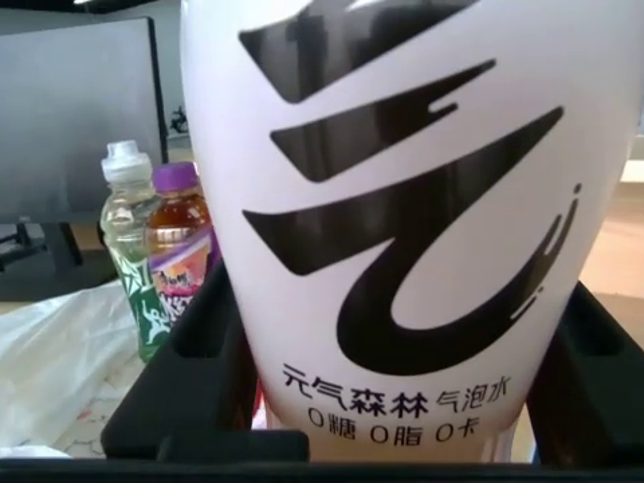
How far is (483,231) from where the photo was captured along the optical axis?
0.186 ft

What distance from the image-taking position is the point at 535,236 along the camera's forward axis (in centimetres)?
5.8

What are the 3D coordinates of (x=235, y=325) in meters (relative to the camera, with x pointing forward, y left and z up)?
(0.089, 0.017, -0.017)

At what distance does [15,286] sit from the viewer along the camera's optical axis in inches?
30.32

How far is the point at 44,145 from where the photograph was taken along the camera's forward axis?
0.732 metres

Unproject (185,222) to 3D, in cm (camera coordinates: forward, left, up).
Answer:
(32.9, 9.8, 1.4)

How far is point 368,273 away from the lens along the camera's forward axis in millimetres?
61

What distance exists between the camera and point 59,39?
2.288ft

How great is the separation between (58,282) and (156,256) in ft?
1.760

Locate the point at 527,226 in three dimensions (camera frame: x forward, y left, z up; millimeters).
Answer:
(57, -28, 2)

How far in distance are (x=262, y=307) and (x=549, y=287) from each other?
0.046 meters

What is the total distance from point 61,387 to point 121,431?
450 mm

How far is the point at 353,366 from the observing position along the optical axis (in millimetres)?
71

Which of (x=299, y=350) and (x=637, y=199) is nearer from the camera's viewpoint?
(x=299, y=350)

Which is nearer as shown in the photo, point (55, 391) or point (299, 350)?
point (299, 350)

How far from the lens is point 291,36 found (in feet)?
0.157

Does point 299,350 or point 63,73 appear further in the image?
point 63,73

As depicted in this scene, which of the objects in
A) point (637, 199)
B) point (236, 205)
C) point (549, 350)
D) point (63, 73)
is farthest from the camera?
point (63, 73)

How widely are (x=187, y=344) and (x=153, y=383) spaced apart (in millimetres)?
11

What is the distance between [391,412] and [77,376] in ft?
1.545

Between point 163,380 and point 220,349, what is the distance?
0.038 ft

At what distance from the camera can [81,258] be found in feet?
2.655

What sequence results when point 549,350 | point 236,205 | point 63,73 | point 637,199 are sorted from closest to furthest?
point 236,205, point 549,350, point 637,199, point 63,73
